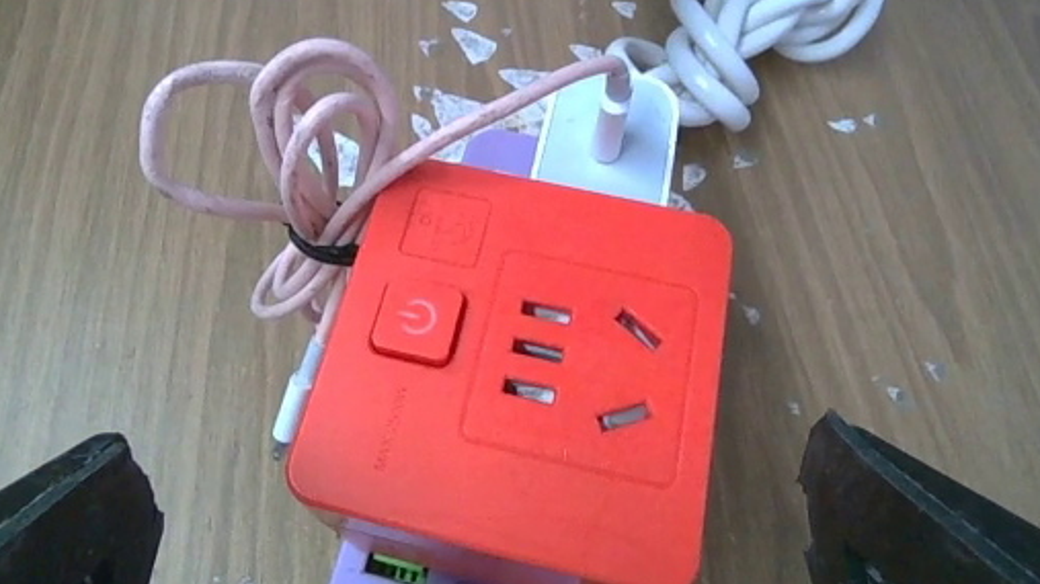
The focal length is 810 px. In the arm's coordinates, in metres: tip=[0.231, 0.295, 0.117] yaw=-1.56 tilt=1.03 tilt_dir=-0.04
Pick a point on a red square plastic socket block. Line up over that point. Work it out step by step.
Red square plastic socket block: at (509, 412)
Where the gripper would land: (471, 506)
Gap right in the image ≈ 0.006 m
Gap up in the image ≈ 0.013 m
Image right, in the arm's axes = (cos(yaw), sin(yaw)) = (cos(-1.56), sin(-1.56)) = (0.011, -1.000)
Image up, in the arm's axes = (-sin(yaw), cos(yaw)) = (1.000, 0.011)
Move = gap right · image right + gap up · image up = 0.006 · (0.011, -1.000) + 0.013 · (1.000, 0.011) = (0.013, -0.006) m
Target = tip + move = (0.231, 0.295) + (0.013, -0.006) = (0.244, 0.289) m
Distance to move = √(0.013² + (-0.006)²) = 0.014 m
Lined up before moving (within 0.02 m)? 0.014 < 0.02, so yes
